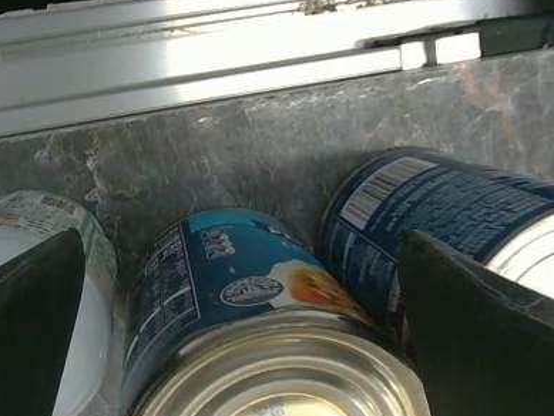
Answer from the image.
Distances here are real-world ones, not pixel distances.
A straight line from the point at (217,23) to the point at (151,288) would be 0.143 m long.
The camera depth at the point at (34,228) is 0.163 m.
The point at (425,393) is at a depth of 0.134 m.
Going straight from the point at (113,16) to the point at (540,90) covers 0.199 m.
In the comparison between the point at (151,288) and the point at (113,16), the closer to the camera is the point at (151,288).
